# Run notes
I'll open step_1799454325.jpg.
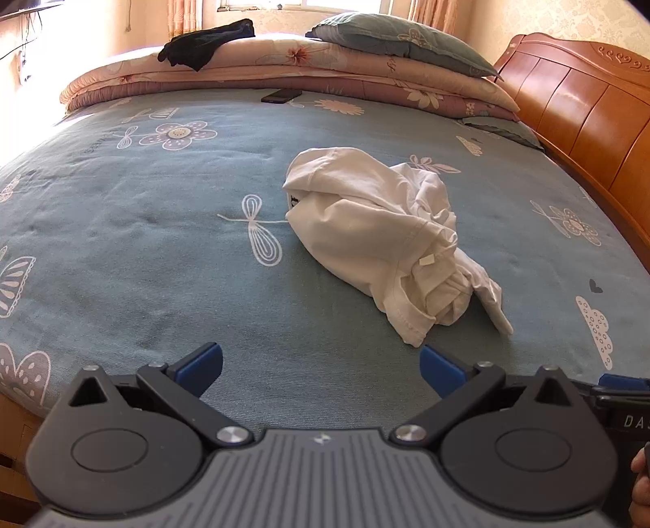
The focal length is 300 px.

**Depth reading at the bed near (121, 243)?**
12.5 inches

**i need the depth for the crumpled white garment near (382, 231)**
11.0 inches

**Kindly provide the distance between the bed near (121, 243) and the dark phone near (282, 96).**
29.3 inches

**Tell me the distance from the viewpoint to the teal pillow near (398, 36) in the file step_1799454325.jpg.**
30.3 inches

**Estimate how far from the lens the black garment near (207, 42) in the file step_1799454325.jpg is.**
29.2 inches

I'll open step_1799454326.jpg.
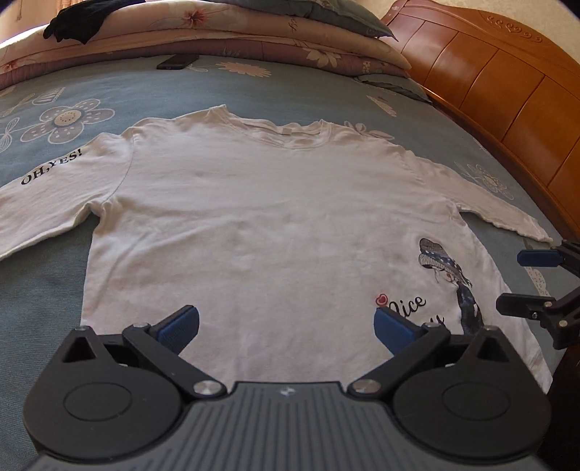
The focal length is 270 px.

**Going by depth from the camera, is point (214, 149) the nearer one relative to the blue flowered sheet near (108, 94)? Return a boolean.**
true

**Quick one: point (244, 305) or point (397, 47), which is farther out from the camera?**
point (397, 47)

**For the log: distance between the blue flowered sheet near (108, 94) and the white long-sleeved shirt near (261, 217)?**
16.8 inches

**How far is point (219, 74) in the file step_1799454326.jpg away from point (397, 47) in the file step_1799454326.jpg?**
48.3 inches

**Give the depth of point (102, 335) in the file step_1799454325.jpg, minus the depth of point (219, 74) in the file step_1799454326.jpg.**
-11.7 inches

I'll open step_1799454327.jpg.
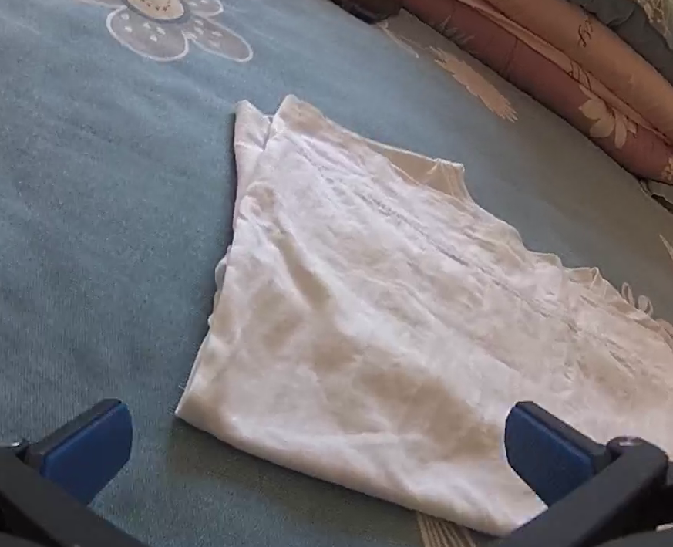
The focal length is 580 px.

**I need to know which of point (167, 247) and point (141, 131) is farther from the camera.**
point (141, 131)

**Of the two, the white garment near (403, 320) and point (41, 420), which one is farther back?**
the white garment near (403, 320)

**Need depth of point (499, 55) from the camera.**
35.2 inches

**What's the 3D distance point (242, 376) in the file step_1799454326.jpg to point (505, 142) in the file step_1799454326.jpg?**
44.6 inches

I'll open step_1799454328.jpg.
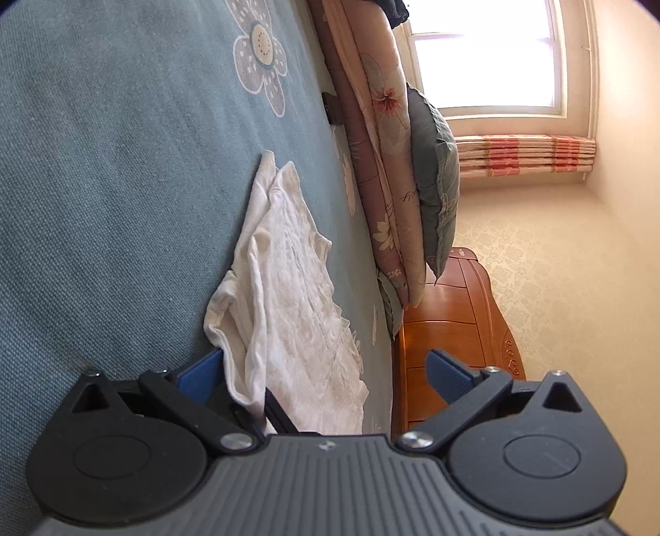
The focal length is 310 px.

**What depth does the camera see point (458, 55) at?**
70.3 inches

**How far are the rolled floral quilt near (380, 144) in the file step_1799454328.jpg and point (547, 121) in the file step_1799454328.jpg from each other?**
89.1 inches

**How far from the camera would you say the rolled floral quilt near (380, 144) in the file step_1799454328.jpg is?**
32.4 inches

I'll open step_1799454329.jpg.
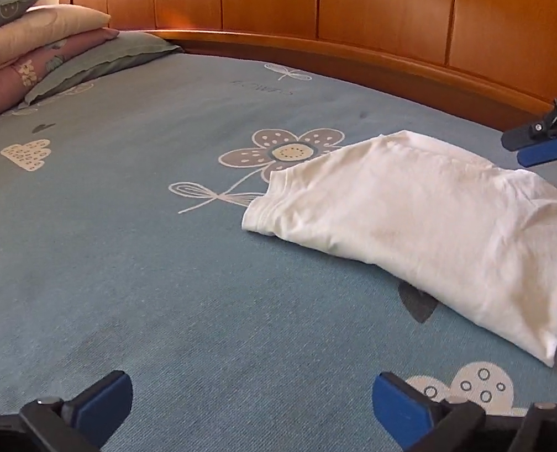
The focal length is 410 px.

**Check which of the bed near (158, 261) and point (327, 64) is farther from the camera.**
point (327, 64)

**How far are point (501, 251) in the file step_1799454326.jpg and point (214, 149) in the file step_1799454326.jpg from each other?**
18.0 inches

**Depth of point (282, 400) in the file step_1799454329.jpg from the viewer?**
8.7 inches

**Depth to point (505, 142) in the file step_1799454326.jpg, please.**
28.4 inches

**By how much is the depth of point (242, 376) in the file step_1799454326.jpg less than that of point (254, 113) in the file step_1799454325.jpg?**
20.9 inches

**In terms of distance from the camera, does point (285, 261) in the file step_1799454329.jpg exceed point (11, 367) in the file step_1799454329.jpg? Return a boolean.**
true

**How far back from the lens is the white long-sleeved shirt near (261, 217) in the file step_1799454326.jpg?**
9.8 inches

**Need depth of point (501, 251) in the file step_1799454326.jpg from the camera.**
13.4 inches

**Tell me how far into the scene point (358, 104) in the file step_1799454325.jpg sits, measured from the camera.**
34.3 inches

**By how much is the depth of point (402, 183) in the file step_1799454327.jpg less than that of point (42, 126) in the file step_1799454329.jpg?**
8.0 inches

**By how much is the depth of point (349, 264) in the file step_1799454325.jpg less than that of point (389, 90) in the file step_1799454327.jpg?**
8.3 inches

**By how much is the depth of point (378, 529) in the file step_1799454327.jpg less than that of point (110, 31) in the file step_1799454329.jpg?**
27.0 inches

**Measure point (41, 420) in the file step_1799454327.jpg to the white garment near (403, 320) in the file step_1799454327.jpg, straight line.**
6.7 inches

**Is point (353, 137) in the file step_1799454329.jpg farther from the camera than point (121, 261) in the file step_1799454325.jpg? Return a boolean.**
true

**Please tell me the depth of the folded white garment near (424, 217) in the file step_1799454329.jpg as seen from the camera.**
13.5 inches

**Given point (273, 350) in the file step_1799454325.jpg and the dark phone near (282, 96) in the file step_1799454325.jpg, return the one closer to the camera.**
point (273, 350) in the file step_1799454325.jpg

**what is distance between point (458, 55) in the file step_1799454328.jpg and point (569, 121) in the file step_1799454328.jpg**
46.0 inches

